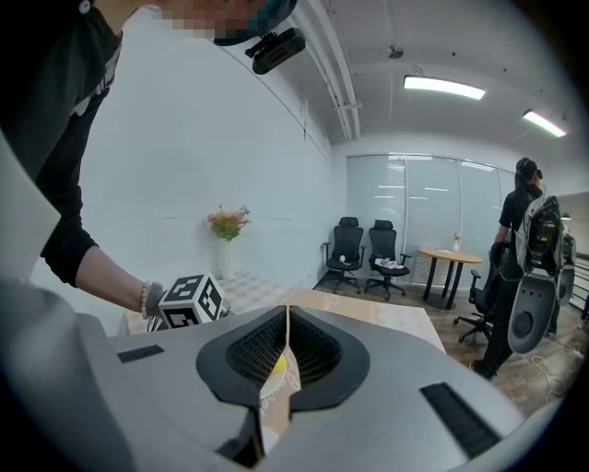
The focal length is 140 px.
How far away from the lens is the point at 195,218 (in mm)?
546

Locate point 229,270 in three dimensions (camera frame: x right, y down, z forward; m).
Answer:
(-0.336, 0.181, 0.675)

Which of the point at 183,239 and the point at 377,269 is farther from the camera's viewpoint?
the point at 377,269

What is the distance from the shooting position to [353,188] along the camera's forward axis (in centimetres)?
237.4

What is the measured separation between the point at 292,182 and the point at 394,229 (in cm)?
200.5

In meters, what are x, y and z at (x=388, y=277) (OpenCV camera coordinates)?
(1.474, 0.657, 1.901)

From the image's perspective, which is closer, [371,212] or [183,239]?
[183,239]

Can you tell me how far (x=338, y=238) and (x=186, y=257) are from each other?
223.0cm

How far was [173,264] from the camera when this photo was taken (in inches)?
18.37

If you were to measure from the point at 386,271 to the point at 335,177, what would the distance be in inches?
72.67

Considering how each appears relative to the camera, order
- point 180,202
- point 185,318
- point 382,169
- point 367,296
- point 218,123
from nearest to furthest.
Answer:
point 185,318 < point 180,202 < point 218,123 < point 367,296 < point 382,169

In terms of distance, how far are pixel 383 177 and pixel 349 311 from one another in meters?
2.542

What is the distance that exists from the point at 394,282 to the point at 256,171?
108.66 inches

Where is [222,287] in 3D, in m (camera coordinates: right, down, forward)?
(-0.329, 0.236, 0.575)

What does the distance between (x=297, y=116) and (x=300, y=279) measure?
182.5 cm

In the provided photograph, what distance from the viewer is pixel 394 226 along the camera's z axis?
2.123 metres

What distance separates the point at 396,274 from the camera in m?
1.656

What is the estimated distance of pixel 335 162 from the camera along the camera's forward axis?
7.961 feet

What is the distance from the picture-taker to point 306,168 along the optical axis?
148.6 cm

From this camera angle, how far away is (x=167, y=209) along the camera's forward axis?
1.417ft

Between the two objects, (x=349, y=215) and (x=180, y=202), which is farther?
(x=349, y=215)

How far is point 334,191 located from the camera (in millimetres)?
2500

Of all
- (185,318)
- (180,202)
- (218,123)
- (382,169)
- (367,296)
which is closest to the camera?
(185,318)
